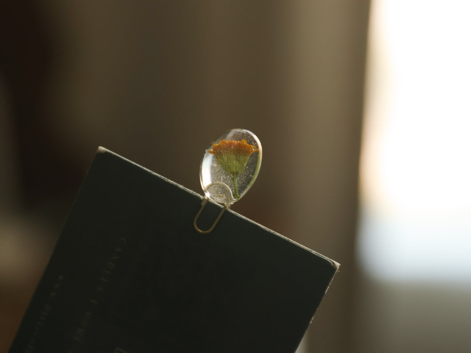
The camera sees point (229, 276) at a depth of 0.176 m.
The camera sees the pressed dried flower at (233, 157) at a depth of 0.184 m.
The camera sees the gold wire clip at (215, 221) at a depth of 0.175 m.
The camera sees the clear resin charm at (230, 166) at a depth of 0.185 m.
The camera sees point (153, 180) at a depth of 0.177 m.
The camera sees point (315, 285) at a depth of 0.175 m.
